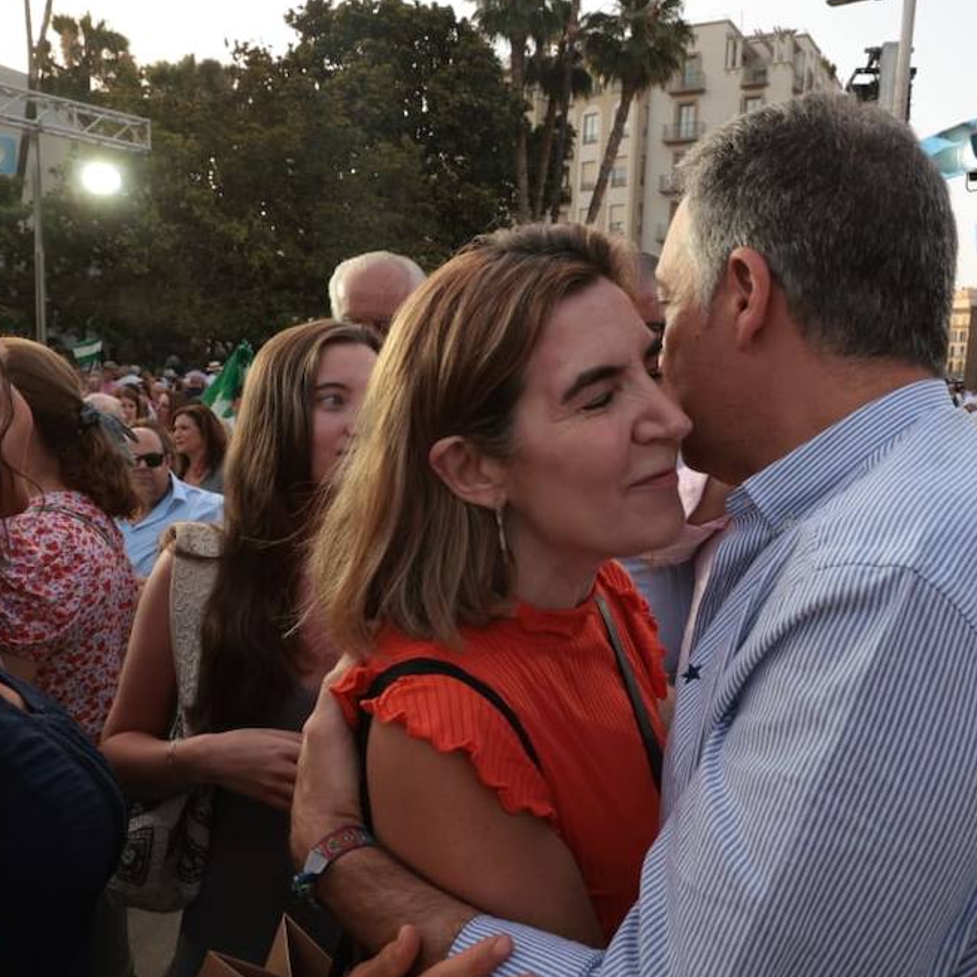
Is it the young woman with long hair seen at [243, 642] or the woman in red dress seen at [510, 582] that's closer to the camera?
woman in red dress

